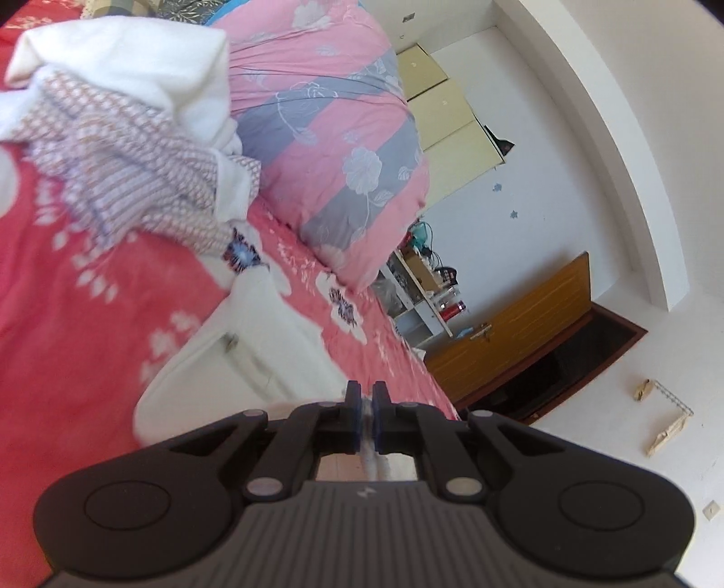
[INFO] distance between the spot at x=481, y=341 and the white garment at pixel x=254, y=344 (inches): 95
[INFO] foreground pick, the spot at x=334, y=314 vs the white garment at pixel x=254, y=344: white garment at pixel x=254, y=344
[INFO] the spot at x=149, y=345 vs the spot at x=481, y=341 nearer: spot at x=149, y=345
[INFO] the spot at x=167, y=199/the spot at x=467, y=398 closer to camera: spot at x=167, y=199
[INFO] the spot at x=521, y=62 depth (from camera) (inches): 83
[INFO] spatial distance the spot at x=521, y=62 to the spot at x=467, y=398 (inches): 124
